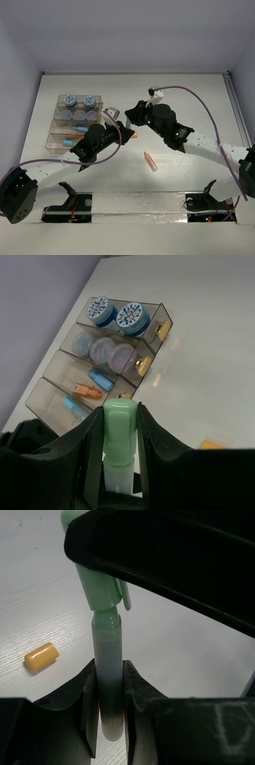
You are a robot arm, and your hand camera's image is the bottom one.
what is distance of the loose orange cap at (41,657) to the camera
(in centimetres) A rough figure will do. 26cm.
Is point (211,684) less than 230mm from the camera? No.
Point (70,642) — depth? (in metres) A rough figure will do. 0.31m.
